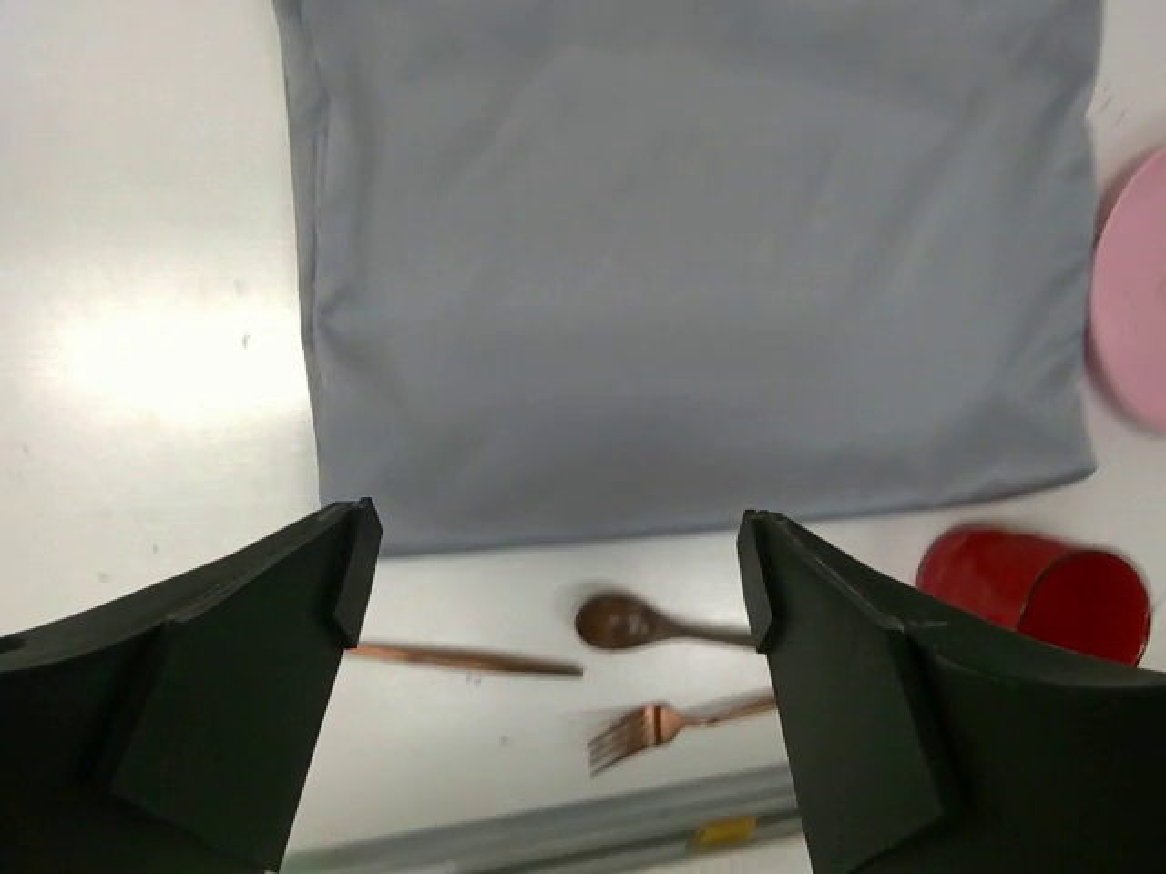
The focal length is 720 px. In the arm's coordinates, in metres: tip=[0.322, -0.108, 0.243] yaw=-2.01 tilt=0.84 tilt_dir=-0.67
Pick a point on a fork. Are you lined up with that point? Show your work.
Fork: pixel (649, 727)
Spot straight below the gripper: (464, 445)
Offset right in the image ≈ 0.106 m
Offset up in the image ≈ -0.167 m
Image right, in the arm's axes = (cos(yaw), sin(yaw)) = (cos(-2.01), sin(-2.01)) = (-0.425, -0.905)
Image up, in the arm's axes = (-sin(yaw), cos(yaw)) = (0.905, -0.425)
Move = offset right * image right + offset up * image up = 0.106 * (-0.425, -0.905) + (-0.167) * (0.905, -0.425) = (-0.196, -0.025) m
New position = tip + move = (0.322, -0.108) + (-0.196, -0.025) = (0.126, -0.133) m
Length of the move = sqrt((-0.196)^2 + (-0.025)^2) = 0.198 m
Lined up (within 0.02 m)? 0.198 >= 0.02, so no
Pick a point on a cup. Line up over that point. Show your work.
Cup: pixel (1070, 596)
Spot straight below the gripper: (464, 445)
Offset right in the image ≈ 0.353 m
Offset up in the image ≈ -0.093 m
Image right, in the arm's axes = (cos(yaw), sin(yaw)) = (cos(-2.01), sin(-2.01)) = (-0.425, -0.905)
Image up, in the arm's axes = (-sin(yaw), cos(yaw)) = (0.905, -0.425)
Move = offset right * image right + offset up * image up = 0.353 * (-0.425, -0.905) + (-0.093) * (0.905, -0.425) = (-0.234, -0.280) m
New position = tip + move = (0.322, -0.108) + (-0.234, -0.280) = (0.088, -0.388) m
Length of the move = sqrt((-0.234)^2 + (-0.280)^2) = 0.365 m
Lined up before the move (within 0.02 m)? 0.365 >= 0.02, so no
